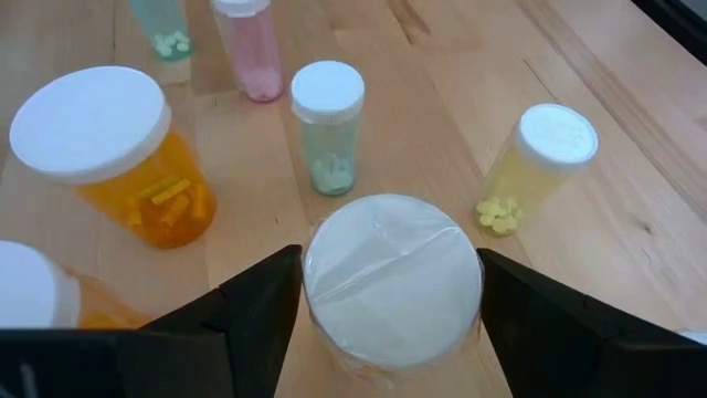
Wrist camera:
(1) In OpenGL-style texture coordinates with v = 0 at the bottom of the image, which has the smaller v, the pinkish bottle at (244,16) or the white cap at (90,127)?
Solution: The white cap.
(2) A hand sweeping in sideways from the left side of the frame would come level with which one first, the pinkish bottle at (244,16) or the white cap at (90,127)?
Solution: The white cap.
(3) If a pan meant to centre the white cap at (90,127) went the right way but far too far, which edge of the view would the white cap at (90,127) drift toward, right or left?
Solution: Right.
(4) Reading the photo left to right like a line of English text, do you come to the pinkish bottle at (244,16) before or after the photo's centre?
Solution: Before.
